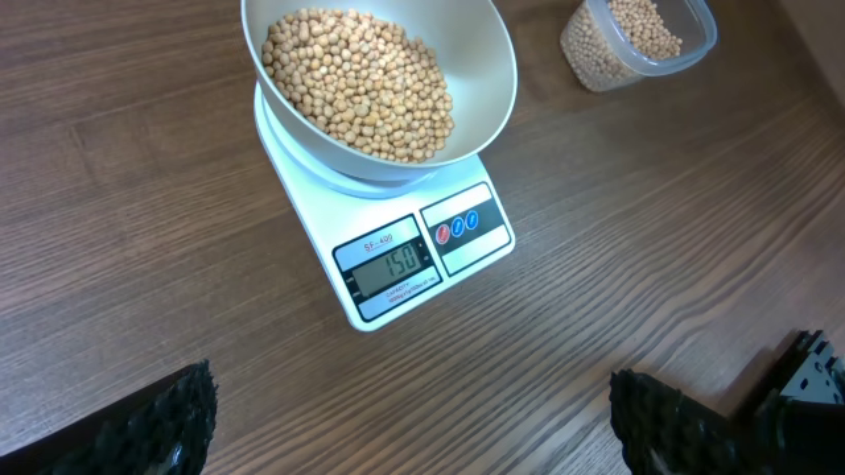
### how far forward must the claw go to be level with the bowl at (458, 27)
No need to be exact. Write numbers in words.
Twenty-seven centimetres

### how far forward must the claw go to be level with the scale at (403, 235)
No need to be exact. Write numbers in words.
Twenty-one centimetres

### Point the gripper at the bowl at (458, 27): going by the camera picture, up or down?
Up

